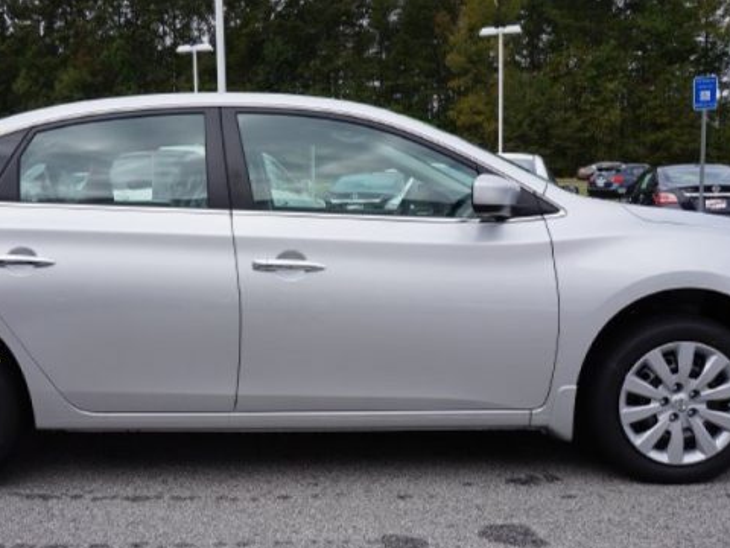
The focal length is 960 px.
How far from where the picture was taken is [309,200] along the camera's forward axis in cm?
409

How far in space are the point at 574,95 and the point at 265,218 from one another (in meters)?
64.1

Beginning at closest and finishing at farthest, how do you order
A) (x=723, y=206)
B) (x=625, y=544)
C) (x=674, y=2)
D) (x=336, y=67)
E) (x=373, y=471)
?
1. (x=625, y=544)
2. (x=373, y=471)
3. (x=723, y=206)
4. (x=674, y=2)
5. (x=336, y=67)

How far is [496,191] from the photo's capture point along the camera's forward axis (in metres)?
3.94

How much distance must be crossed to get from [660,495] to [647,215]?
1.21 metres

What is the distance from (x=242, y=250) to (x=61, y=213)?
787mm

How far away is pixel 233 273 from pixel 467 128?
6402 centimetres

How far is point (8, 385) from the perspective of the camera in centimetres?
392

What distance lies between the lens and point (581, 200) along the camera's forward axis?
4.24 meters

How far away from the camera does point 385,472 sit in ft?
14.3

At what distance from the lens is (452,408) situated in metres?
4.08

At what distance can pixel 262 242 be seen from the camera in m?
3.93

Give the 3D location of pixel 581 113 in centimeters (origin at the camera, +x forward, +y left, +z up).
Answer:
(6436, -1409, 1049)

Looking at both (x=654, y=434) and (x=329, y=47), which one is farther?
(x=329, y=47)

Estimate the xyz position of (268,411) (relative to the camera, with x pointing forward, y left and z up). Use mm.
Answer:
(4014, 406, -578)

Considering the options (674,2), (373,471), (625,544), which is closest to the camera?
(625,544)

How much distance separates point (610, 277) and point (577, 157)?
63.1 m

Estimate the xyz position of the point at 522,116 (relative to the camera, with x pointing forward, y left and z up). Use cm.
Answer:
(6163, -984, 990)

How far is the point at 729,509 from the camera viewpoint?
394 centimetres

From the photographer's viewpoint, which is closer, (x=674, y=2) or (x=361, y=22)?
(x=674, y=2)

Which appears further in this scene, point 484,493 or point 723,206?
point 723,206

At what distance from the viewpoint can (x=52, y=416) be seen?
3.98 m

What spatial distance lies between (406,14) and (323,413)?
7171 centimetres
